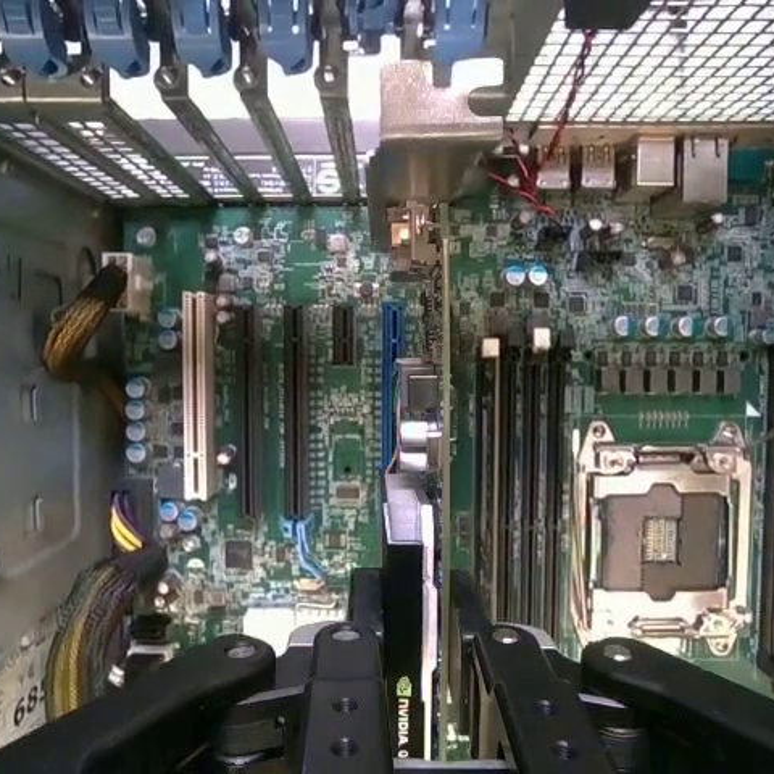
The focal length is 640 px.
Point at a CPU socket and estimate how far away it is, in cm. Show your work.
Location: (661, 511)
Endpoints: (573, 536), (749, 539)
Span in the image = √((749 − 573)² + (539 − 536)²) = 176 px
Physical span ≈ 7.6 cm
Distance from the camera = focal length × physical span ÷ span in the image = 640 × 7.6 ÷ 176 = 27.6 cm
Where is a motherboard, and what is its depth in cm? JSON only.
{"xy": [632, 339], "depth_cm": 26.7}
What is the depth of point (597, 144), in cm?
24.6
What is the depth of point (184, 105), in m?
0.166
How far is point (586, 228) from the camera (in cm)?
25.9
